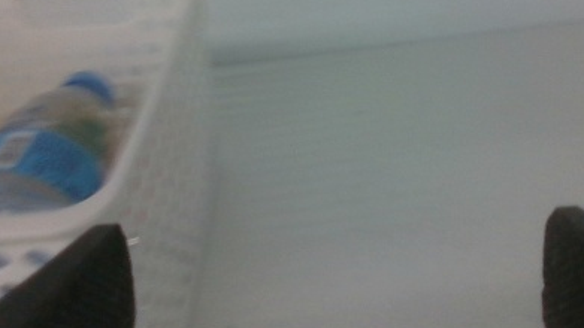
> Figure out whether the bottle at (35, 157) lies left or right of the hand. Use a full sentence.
Aligning the TCP with the bottle at (35, 157) requires a shift to the left.
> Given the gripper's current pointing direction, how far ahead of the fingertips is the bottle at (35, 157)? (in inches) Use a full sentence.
Depth-wise, along the approach, the bottle at (35, 157) lies in front of the fingers by 8.1 inches.
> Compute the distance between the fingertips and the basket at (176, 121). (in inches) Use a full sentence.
Distance from the claw tips to the basket at (176, 121) is estimated at 9.4 inches.
